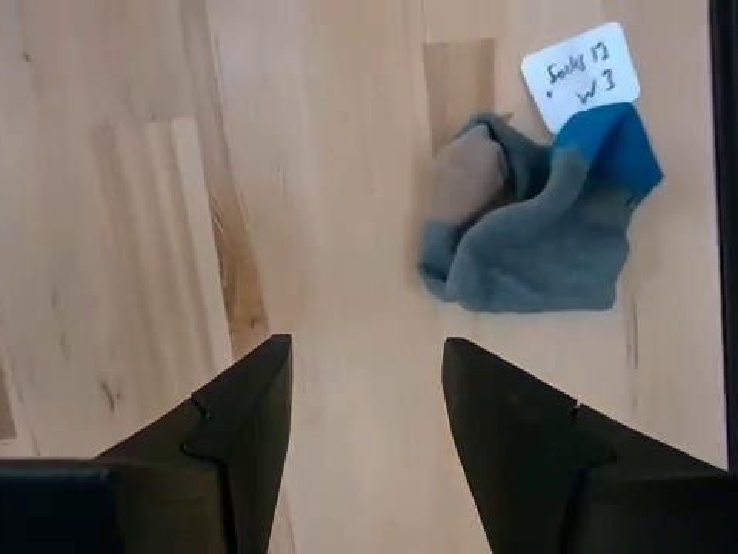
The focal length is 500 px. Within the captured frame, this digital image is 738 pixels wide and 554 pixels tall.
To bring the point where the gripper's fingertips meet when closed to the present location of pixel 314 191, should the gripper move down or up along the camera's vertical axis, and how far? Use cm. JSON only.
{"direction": "up", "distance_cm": 5.5}

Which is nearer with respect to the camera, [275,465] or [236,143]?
[275,465]

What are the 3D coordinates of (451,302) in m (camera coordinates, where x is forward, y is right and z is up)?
(0.201, 0.032, -0.010)

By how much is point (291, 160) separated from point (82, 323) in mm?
106

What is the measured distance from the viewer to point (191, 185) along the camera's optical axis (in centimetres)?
19.3

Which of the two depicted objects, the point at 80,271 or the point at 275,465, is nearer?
the point at 275,465

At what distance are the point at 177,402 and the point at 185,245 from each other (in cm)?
6.5

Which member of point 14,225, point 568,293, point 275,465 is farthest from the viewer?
point 568,293

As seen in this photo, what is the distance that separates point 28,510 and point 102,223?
0.581 ft

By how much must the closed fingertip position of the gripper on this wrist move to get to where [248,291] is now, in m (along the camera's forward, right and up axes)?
(0.092, -0.050, 0.014)

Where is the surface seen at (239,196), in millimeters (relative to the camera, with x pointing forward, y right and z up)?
(197, -53, 33)

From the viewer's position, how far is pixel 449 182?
196mm

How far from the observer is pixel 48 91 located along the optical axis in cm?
17.7

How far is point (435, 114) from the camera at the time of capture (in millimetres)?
213

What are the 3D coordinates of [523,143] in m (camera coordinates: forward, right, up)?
(0.197, 0.059, 0.051)

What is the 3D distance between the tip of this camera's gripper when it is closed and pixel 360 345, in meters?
0.106

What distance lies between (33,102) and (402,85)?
14.4cm

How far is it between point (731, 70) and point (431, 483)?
234mm

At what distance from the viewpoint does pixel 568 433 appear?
6.8 centimetres

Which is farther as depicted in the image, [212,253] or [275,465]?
[212,253]

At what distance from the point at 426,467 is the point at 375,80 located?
0.170 meters

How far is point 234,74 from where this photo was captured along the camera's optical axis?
0.193m

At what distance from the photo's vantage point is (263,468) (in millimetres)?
75

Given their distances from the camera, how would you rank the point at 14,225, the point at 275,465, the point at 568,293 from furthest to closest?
1. the point at 568,293
2. the point at 14,225
3. the point at 275,465

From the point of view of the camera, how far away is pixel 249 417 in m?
0.067

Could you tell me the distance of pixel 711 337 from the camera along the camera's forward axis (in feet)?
0.839

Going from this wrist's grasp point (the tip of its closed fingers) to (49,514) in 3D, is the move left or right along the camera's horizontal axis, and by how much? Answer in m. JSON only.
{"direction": "left", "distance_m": 0.023}
